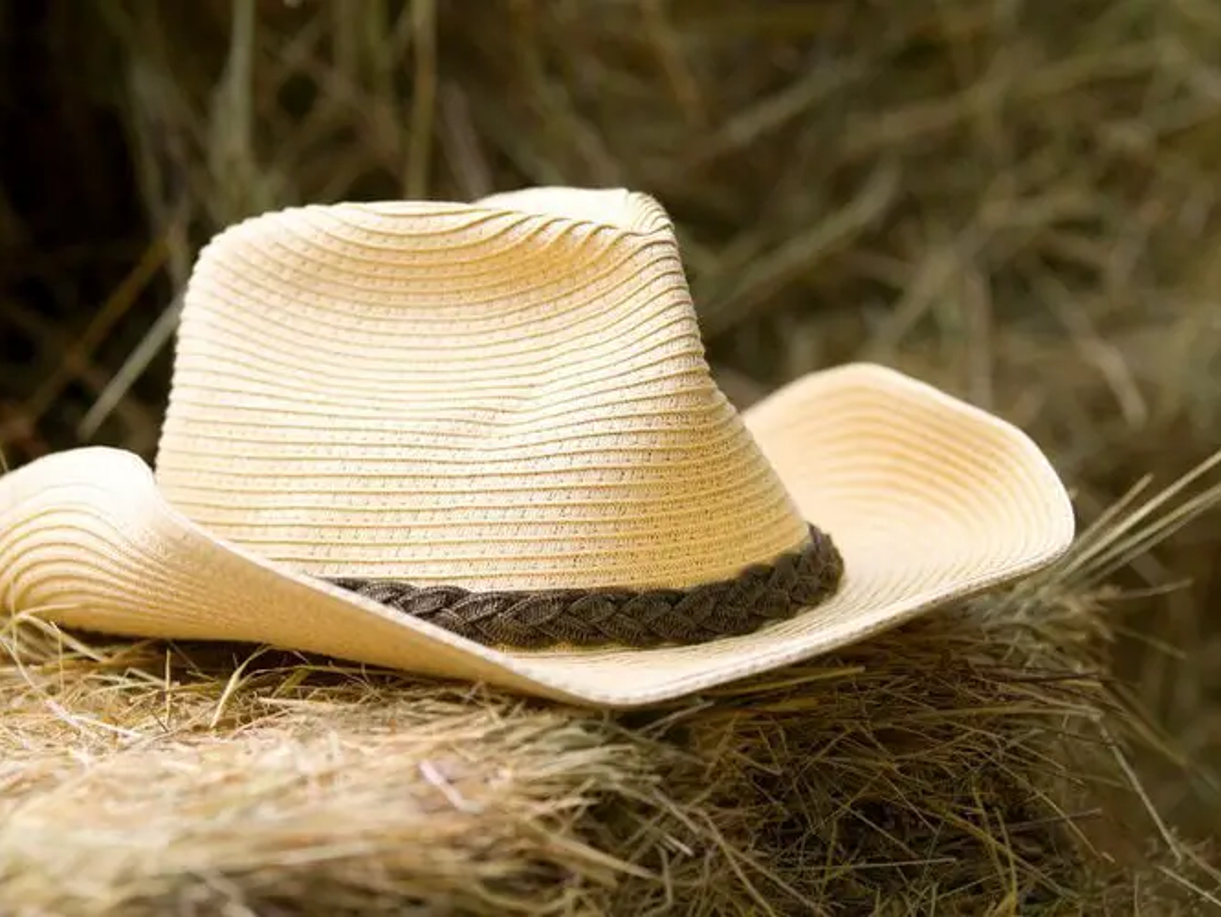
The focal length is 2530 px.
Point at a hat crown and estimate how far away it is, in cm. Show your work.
Position in the image: (464, 398)
Edges: (178, 354), (761, 453)
Span in pixels = √((761 - 178)² + (453 - 354)²) = 591 px
Real span ≈ 17.8 cm
Distance = focal length · real span / span in pixels = 2530 · 17.8 / 591 = 76.2 cm
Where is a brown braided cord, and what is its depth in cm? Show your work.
Position in the image: (626, 604)
Edges: (332, 582), (835, 589)
Span in pixels = √((835 - 332)² + (589 - 582)²) = 503 px
Real span ≈ 14.4 cm
Distance = focal length · real span / span in pixels = 2530 · 14.4 / 503 = 72.4 cm
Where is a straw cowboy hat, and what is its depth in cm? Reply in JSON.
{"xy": [505, 472], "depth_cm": 73.7}
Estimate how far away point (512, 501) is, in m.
0.733
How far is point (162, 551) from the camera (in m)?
0.709
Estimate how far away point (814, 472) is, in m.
0.894
